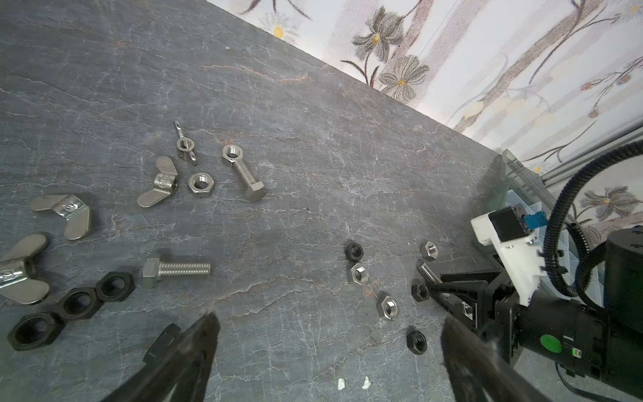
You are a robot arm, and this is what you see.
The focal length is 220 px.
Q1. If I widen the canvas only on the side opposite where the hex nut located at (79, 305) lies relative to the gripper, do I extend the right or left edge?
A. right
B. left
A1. A

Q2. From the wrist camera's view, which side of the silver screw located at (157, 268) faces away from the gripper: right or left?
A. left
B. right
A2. A

